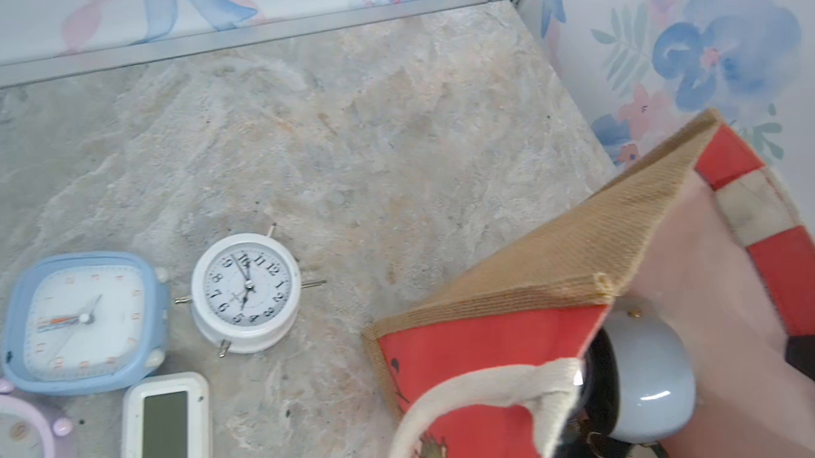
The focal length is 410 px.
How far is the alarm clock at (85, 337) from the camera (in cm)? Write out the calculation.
Real span ~ 9.3 cm
Opposite edges: (85, 252), (85, 393)
Span in pixels = 393 - 252 = 141 px
Distance = focal length * real span / span in pixels = 410 * 9.3 / 141 = 27.0 cm
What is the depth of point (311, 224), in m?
0.398
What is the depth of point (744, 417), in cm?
27.6
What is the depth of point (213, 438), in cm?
31.7
